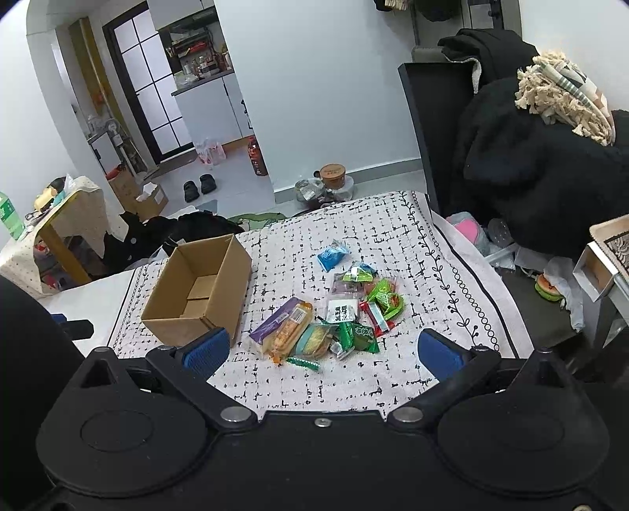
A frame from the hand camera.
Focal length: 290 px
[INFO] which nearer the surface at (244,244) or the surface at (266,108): the surface at (244,244)
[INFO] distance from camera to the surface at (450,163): 0.53 metres
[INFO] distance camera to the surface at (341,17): 1.07 metres
